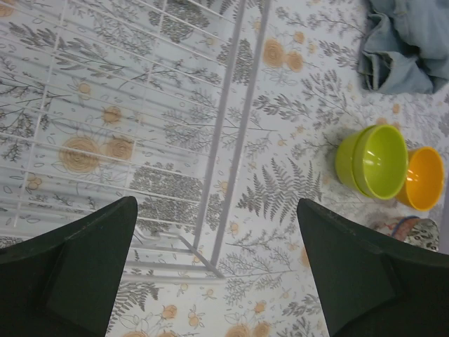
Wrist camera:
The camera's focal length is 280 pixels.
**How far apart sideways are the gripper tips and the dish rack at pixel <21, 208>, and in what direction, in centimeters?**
left: 19.9

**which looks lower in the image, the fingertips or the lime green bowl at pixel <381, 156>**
the fingertips

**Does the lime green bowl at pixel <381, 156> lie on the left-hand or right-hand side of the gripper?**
right

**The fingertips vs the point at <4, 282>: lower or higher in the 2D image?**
higher

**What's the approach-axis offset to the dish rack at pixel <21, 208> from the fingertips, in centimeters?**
6.4

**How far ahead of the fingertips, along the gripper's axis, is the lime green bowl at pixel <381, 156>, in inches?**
8.7

